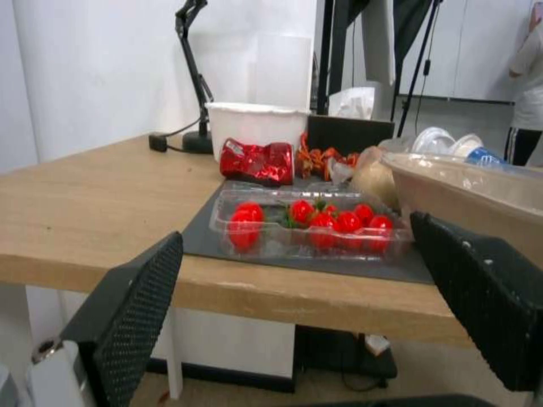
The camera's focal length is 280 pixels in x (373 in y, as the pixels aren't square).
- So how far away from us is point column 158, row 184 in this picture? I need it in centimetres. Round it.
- About 43 centimetres.
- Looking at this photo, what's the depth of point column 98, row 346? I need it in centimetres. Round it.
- Looks like 6 centimetres.
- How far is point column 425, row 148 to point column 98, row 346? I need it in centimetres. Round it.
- It comes to 47 centimetres.
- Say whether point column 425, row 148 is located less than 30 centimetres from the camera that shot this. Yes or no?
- no
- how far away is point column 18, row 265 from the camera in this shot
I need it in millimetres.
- Depth: 235 millimetres.
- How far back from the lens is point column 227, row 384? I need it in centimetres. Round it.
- Depth: 107 centimetres.
